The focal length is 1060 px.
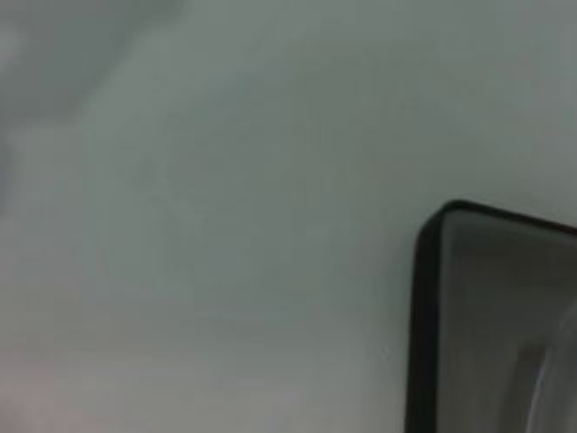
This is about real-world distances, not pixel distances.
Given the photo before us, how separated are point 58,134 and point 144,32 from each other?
0.04 metres

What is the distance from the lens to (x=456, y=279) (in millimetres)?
274

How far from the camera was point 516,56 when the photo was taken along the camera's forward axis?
0.32 metres

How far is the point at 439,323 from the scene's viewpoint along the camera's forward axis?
0.882 feet

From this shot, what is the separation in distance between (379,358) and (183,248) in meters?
0.06

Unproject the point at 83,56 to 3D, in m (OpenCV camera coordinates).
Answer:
(-0.053, -0.041, 0.273)

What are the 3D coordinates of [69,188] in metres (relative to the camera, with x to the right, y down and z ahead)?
(-0.053, -0.007, 0.259)

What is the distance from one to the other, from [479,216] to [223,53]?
0.08 m

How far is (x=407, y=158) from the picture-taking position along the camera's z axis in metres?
0.29

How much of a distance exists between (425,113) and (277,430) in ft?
0.33

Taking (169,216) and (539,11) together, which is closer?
(169,216)

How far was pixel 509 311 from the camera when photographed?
277 millimetres

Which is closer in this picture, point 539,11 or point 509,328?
point 509,328

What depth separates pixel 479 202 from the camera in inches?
11.62

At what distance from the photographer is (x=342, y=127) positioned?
290 millimetres

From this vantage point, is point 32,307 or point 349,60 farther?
point 349,60

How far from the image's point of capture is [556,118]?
315mm

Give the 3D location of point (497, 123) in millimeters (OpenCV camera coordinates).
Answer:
(61, -27, 308)

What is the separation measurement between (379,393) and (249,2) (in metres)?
0.11

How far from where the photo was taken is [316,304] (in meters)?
0.27

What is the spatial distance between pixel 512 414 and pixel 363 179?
7.1 centimetres
